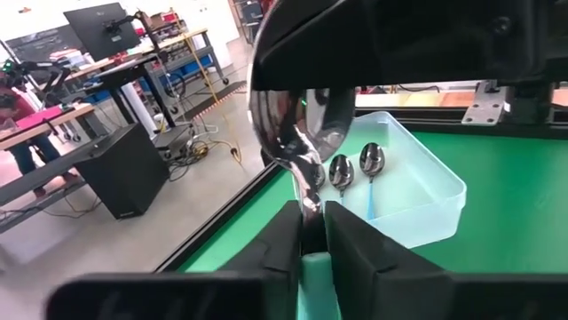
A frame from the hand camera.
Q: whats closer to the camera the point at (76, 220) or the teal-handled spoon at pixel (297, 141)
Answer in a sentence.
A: The nearer one is the teal-handled spoon at pixel (297, 141).
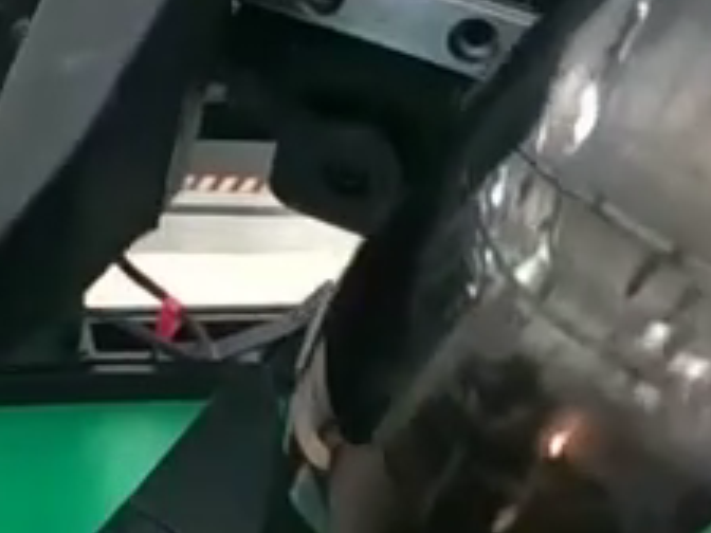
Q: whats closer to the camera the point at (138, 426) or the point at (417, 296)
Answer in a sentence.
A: The nearer one is the point at (417, 296).
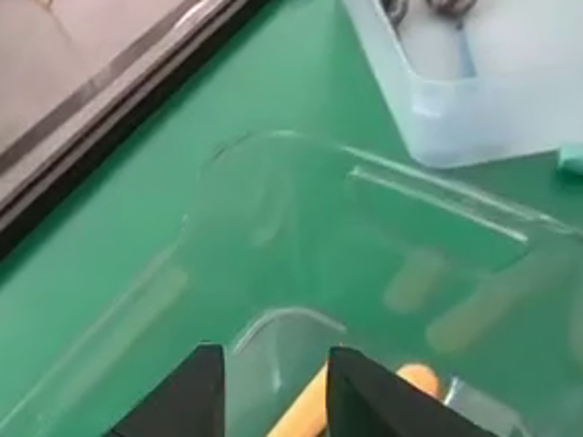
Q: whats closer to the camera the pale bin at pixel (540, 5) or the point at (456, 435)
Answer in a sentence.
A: The nearer one is the point at (456, 435).
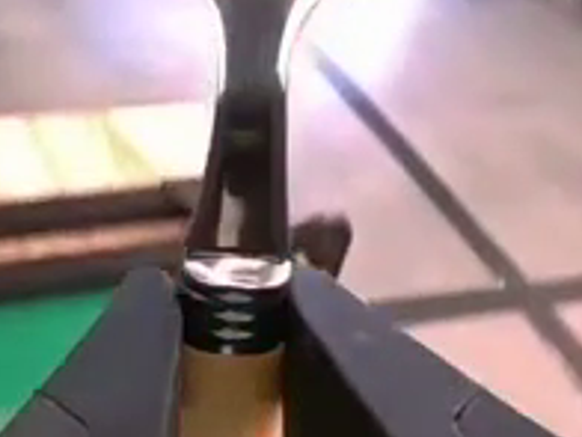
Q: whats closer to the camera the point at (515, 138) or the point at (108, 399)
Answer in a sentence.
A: The nearer one is the point at (108, 399).
